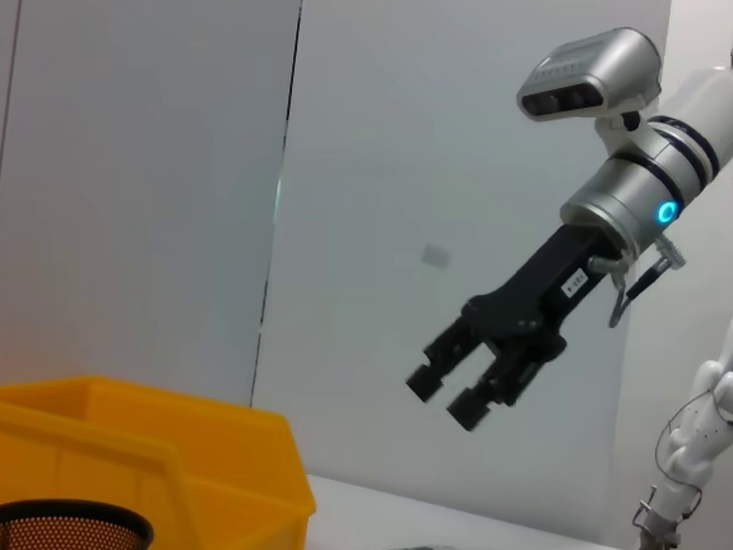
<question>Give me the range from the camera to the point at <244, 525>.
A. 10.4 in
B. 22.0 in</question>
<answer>B</answer>
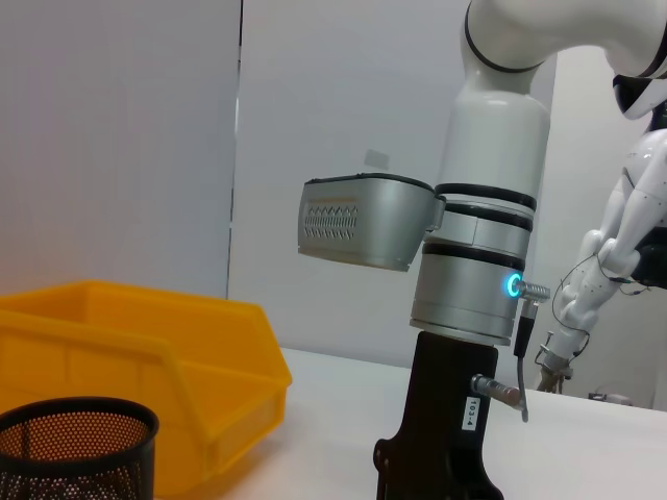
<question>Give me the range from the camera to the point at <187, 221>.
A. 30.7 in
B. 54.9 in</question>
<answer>A</answer>
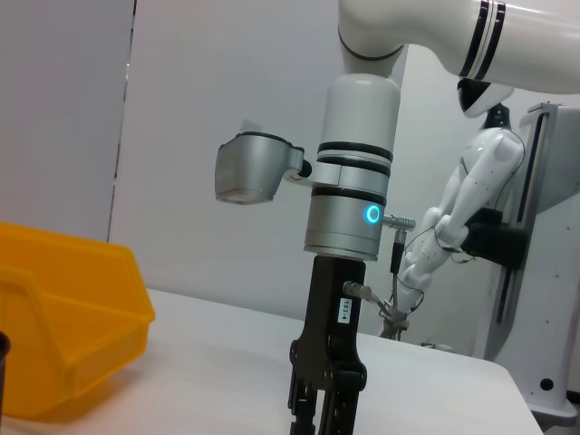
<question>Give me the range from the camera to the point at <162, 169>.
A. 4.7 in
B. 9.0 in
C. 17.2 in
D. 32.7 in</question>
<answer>D</answer>
